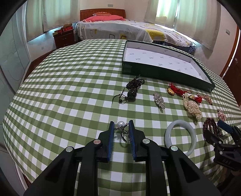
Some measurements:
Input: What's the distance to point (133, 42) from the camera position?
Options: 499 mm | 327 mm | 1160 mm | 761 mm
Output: 327 mm
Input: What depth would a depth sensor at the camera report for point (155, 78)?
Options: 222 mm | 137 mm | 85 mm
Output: 222 mm
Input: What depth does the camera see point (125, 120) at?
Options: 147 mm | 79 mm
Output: 147 mm
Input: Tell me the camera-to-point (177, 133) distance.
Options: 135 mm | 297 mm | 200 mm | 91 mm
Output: 135 mm
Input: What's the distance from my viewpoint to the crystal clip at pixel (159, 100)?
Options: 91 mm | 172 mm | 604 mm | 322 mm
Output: 172 mm
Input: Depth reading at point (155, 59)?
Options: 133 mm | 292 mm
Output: 292 mm
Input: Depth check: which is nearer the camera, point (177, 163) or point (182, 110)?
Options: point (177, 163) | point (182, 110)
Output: point (177, 163)
